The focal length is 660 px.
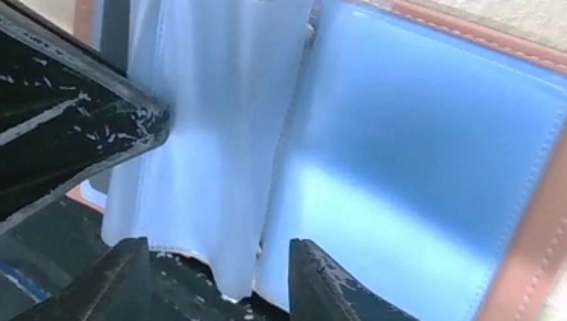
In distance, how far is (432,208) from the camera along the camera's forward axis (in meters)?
0.173

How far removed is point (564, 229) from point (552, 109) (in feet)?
0.104

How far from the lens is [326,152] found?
18.1 cm

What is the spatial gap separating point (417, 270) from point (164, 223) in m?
0.081

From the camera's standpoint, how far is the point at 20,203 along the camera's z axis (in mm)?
156

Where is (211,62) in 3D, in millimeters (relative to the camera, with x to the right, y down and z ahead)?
(-21, -28, 185)

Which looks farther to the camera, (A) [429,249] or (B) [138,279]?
(A) [429,249]

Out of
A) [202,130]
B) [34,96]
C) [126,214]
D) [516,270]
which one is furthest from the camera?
[126,214]

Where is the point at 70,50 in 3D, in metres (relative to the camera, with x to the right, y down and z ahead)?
(-0.050, -0.026, 0.149)

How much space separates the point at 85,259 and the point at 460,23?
0.169 metres

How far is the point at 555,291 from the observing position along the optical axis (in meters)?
0.172

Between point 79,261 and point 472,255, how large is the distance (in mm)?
156

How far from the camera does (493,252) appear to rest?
6.68 inches

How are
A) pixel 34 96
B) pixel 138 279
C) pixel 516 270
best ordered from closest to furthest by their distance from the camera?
pixel 138 279 → pixel 34 96 → pixel 516 270

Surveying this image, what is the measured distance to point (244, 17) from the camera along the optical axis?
17.7 centimetres

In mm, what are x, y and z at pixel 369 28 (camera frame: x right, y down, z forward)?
(21, -33, 164)

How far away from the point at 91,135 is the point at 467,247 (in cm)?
10.0

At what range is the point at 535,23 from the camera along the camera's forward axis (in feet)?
0.501

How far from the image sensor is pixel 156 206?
8.32 inches

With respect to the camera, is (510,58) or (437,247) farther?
(437,247)

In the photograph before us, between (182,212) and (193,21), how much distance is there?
2.39 inches

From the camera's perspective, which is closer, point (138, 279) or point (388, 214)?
point (138, 279)

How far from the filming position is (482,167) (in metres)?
0.164
